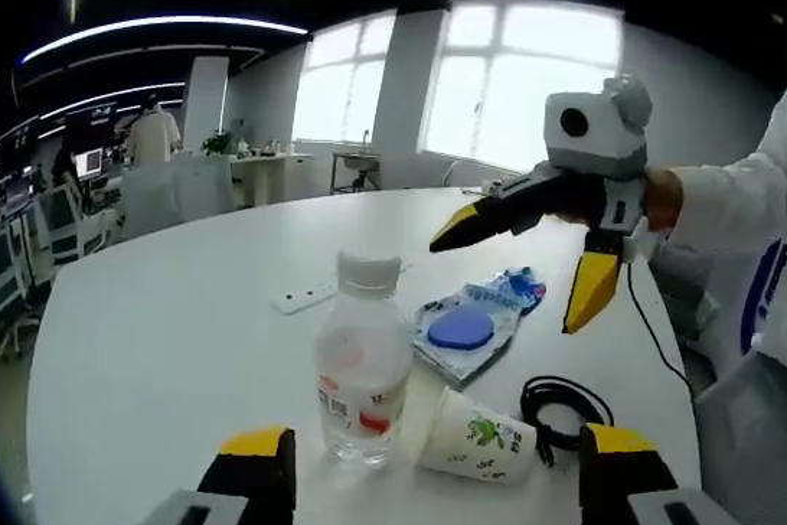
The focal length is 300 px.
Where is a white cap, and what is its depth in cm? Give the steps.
Pixel: (366, 279)
Endpoints: (337, 273), (397, 279)
Span in the image = √((397 − 337)² + (279 − 273)²) = 60 px
Real span ≈ 3.0 cm
Depth = focal length × real span ÷ span in the image = 300 × 3.0 ÷ 60 = 15.0 cm
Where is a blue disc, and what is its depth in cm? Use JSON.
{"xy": [463, 329], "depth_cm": 40.1}
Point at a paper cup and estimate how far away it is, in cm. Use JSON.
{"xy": [476, 442], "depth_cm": 19.8}
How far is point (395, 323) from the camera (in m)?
0.16
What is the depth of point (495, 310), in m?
0.46
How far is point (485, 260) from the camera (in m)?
0.69
